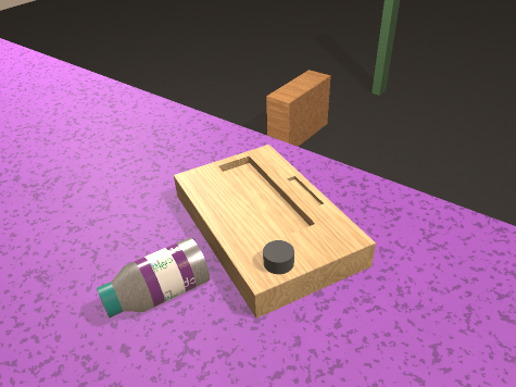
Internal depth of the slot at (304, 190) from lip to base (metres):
0.005
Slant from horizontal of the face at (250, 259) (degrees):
0
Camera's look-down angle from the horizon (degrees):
38
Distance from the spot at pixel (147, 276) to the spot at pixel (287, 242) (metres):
0.131
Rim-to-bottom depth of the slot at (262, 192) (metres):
0.011
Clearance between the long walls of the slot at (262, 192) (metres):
0.043
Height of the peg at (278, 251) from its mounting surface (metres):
0.016
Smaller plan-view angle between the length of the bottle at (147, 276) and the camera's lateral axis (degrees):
32
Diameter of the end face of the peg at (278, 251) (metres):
0.029
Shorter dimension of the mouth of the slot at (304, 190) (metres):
0.011
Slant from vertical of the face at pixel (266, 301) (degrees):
0
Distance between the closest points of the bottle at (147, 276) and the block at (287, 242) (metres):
0.023
